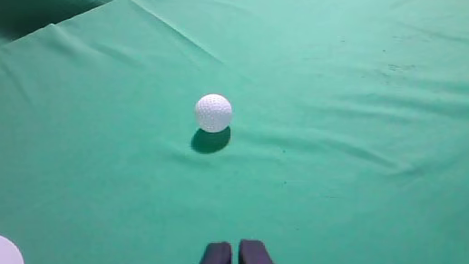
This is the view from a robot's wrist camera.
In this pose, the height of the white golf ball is 4.0 cm.
